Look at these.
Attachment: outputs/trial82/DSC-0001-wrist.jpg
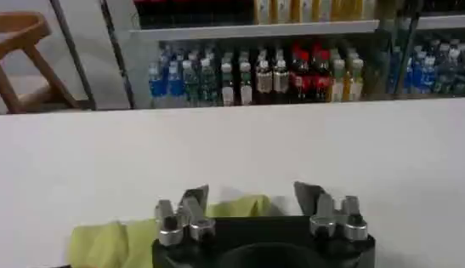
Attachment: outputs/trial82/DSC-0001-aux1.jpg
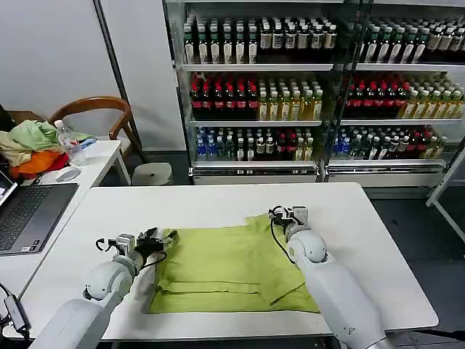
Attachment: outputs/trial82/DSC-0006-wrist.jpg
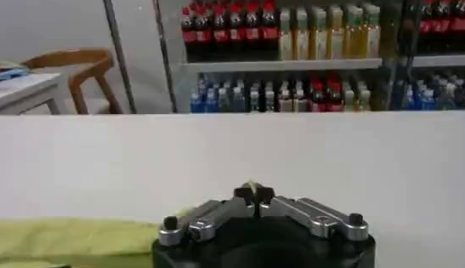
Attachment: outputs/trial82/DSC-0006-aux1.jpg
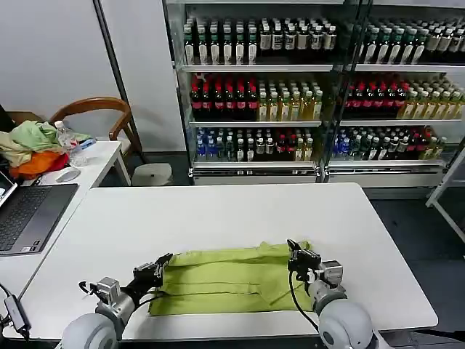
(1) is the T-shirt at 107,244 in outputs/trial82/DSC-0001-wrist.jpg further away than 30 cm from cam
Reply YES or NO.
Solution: NO
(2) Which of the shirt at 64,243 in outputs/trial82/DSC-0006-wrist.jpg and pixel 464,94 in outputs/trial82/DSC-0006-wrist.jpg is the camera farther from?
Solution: pixel 464,94 in outputs/trial82/DSC-0006-wrist.jpg
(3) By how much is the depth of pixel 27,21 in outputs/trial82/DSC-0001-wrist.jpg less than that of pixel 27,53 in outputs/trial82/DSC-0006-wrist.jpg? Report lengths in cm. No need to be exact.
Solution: 74 cm
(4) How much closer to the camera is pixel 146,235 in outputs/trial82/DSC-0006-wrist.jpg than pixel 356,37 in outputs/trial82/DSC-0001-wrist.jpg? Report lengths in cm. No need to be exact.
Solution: 84 cm
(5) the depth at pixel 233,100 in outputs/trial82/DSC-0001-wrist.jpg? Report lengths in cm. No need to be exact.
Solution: ~117 cm
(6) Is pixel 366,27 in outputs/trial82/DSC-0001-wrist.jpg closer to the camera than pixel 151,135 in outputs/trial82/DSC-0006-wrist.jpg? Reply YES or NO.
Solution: NO
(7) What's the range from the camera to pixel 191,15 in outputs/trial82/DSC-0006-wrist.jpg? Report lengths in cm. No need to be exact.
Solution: ~125 cm
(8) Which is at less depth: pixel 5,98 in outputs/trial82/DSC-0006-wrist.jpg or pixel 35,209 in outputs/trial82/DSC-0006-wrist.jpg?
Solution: pixel 35,209 in outputs/trial82/DSC-0006-wrist.jpg
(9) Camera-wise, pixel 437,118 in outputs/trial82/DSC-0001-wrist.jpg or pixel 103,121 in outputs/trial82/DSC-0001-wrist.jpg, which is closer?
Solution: pixel 437,118 in outputs/trial82/DSC-0001-wrist.jpg
